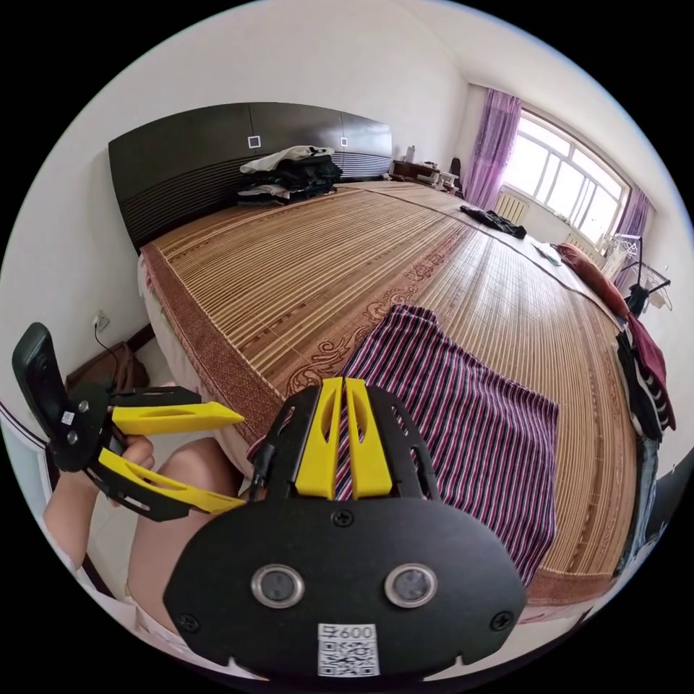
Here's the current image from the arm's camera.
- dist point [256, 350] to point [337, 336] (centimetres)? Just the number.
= 17.5
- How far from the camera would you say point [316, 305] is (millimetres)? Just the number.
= 497
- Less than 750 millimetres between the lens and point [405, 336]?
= yes
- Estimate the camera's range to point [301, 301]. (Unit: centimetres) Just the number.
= 50.2
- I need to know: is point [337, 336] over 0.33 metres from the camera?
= yes
